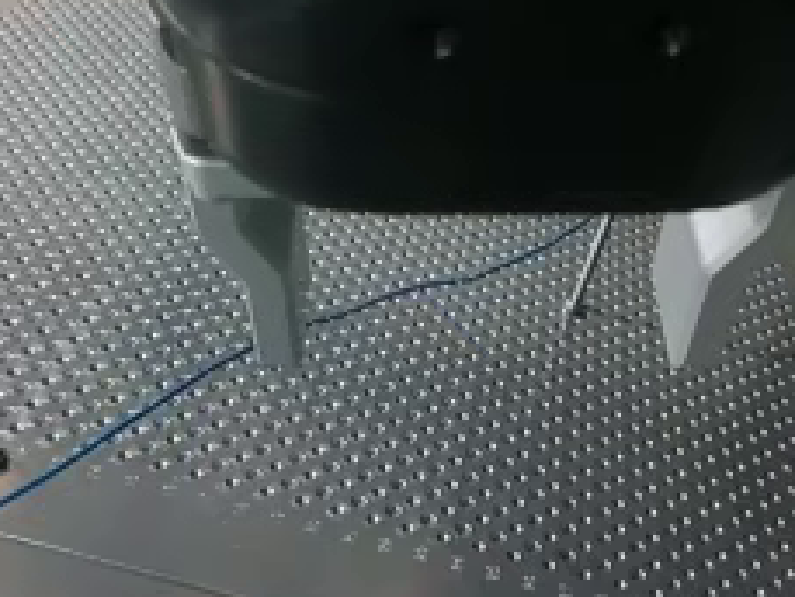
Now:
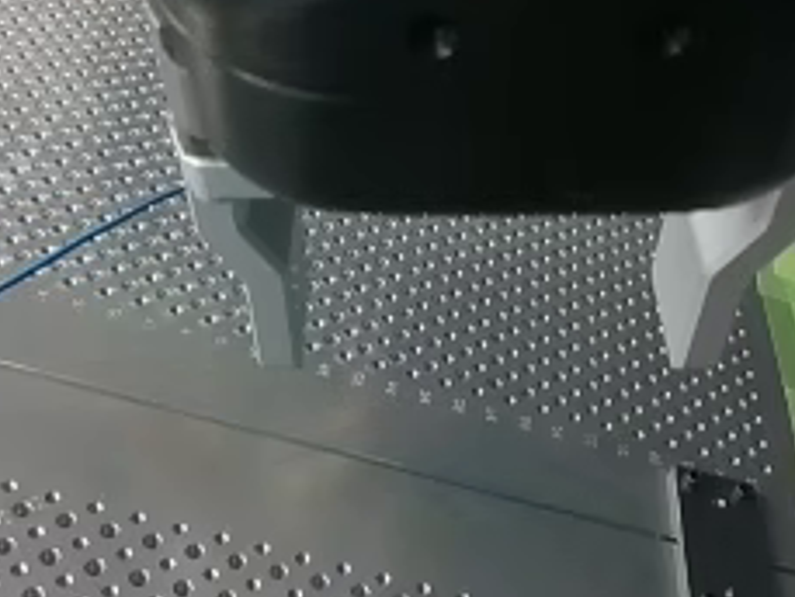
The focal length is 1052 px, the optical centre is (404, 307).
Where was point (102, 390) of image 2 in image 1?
[154, 575]
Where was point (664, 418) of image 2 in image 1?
[754, 592]
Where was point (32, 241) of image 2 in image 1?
[88, 413]
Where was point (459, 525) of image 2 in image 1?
out of view
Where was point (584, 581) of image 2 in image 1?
out of view
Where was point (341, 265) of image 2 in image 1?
[403, 428]
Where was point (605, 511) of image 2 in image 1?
out of view
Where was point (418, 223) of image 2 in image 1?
[482, 380]
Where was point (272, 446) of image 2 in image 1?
out of view
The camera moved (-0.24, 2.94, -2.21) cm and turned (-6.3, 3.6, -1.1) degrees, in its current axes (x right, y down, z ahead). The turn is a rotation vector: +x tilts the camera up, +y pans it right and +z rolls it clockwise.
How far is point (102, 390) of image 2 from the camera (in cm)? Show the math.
Match in image 1: (154, 575)
Lens distortion: small
With the camera's turn undone = (154, 575) rotated by (6.3, -3.6, 1.1) degrees = (85, 453)
Disparity in y = 453 - 390 = 63 px
Pixels from centre = 453 - 307 = 146 px
Depth = (focal length · move down - pixels from centre · move ahead) / disparity = (1052 · 2.94 - 146 · (-2.21)) / 63 = (3092.88 - (-322.66)) / 63 = 3415.54 / 63 = 54.2 cm
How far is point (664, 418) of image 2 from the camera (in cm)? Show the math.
Match in image 1: (754, 592)
Lens distortion: small
With the camera's turn undone = (754, 592) rotated by (6.3, -3.6, 1.1) degrees = (671, 473)
Disparity in y = 473 - 418 = 55 px
Pixels from centre = 473 - 307 = 166 px
Depth = (focal length · move down - pixels from centre · move ahead) / disparity = (1052 · 2.94 - 166 · (-2.21)) / 55 = (3092.88 - (-366.86)) / 55 = 3459.74 / 55 = 62.9 cm
